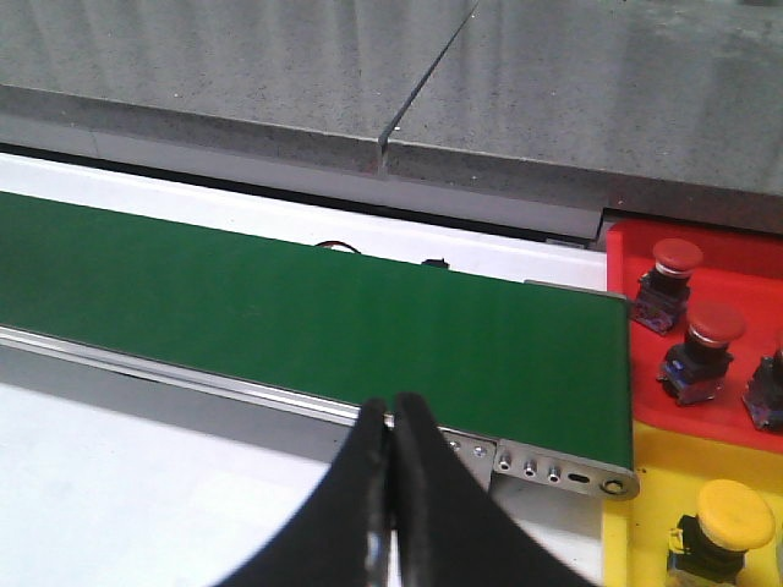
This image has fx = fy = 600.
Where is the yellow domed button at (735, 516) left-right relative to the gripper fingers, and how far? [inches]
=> 6.9 inches right.
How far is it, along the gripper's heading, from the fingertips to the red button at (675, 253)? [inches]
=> 14.2 inches.
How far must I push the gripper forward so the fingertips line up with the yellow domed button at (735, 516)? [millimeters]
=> 153 millimeters.
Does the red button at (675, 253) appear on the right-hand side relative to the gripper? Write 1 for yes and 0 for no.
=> 1
